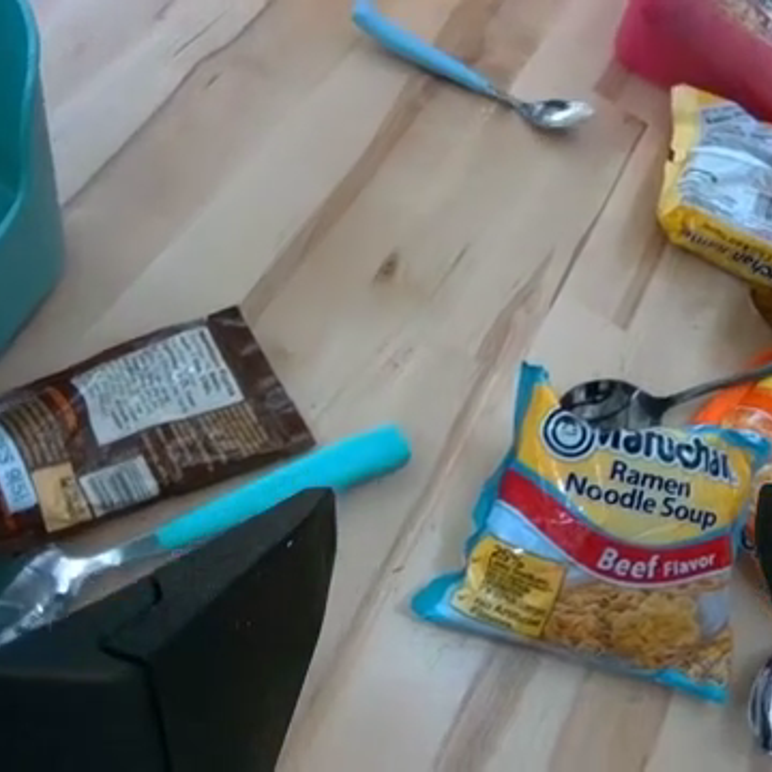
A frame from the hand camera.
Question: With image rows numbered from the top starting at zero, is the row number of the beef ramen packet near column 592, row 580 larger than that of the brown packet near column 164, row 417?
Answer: yes

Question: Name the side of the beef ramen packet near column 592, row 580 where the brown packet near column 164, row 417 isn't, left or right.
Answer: right

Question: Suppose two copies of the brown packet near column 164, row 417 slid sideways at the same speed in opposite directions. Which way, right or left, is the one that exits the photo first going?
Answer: left

